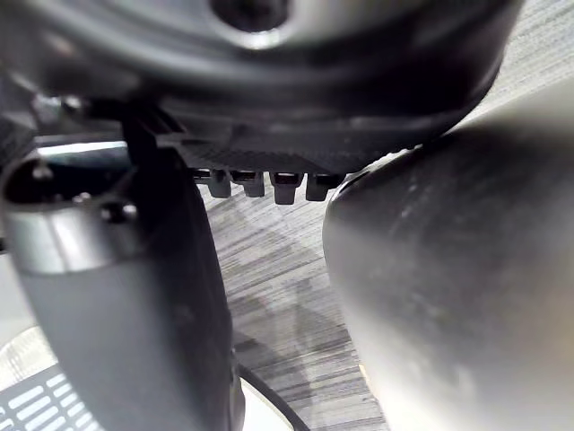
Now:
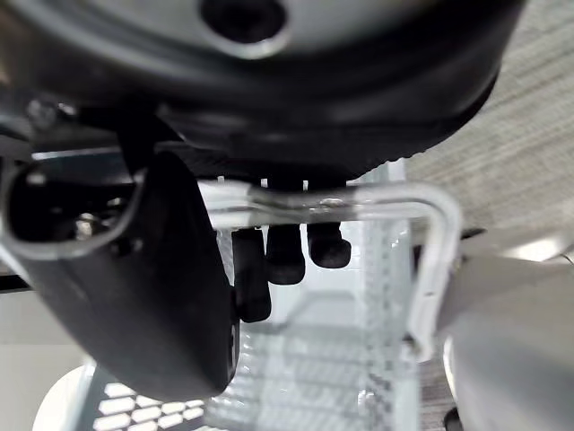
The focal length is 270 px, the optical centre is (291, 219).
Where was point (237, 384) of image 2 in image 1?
hidden
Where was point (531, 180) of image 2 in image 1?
hidden
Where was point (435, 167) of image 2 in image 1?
hidden
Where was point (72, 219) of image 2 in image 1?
on the gripper
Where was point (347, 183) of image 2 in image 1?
on the gripper
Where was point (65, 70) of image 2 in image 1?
on the gripper
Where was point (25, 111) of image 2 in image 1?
on the gripper
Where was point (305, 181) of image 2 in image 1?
on the gripper
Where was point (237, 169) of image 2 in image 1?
on the gripper
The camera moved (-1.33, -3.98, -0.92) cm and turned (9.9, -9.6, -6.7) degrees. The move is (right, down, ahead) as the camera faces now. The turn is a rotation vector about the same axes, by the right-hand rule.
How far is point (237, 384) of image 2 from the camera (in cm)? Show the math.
Same point in image 1: hidden, so can't triangulate
Estimated depth ~ 36.9 cm
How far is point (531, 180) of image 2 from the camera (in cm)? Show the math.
Same point in image 1: hidden, so can't triangulate
Estimated depth ~ 55.7 cm
